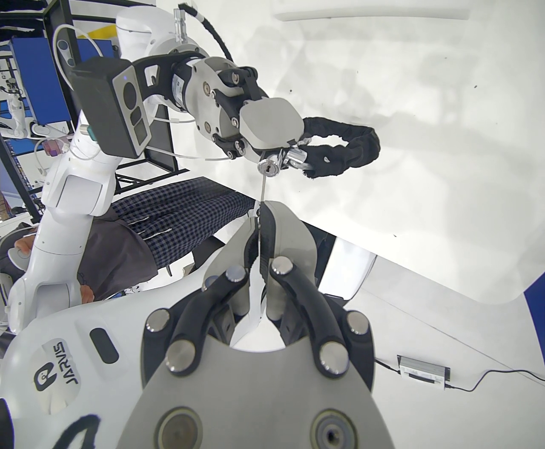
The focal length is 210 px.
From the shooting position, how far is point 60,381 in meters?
0.252

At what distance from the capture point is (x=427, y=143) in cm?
32.7

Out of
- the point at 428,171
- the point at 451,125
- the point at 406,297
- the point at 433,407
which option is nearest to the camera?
the point at 451,125

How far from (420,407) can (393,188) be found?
201.7cm

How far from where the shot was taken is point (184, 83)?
20.7 cm

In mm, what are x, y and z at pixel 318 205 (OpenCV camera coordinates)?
(133, -29, 507)

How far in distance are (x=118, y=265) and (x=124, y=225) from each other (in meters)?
0.152

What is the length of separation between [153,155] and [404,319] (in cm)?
187.9

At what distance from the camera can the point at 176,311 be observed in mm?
76

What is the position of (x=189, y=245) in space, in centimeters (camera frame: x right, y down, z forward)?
(-34.4, 12.9, 93.8)

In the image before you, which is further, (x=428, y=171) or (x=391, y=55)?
(x=428, y=171)

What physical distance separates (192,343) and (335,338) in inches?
1.70

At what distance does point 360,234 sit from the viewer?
0.471 m

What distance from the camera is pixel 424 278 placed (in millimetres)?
1004

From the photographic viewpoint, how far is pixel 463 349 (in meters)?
1.012

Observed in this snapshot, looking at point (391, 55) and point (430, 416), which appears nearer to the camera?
point (391, 55)

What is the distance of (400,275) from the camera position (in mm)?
1070
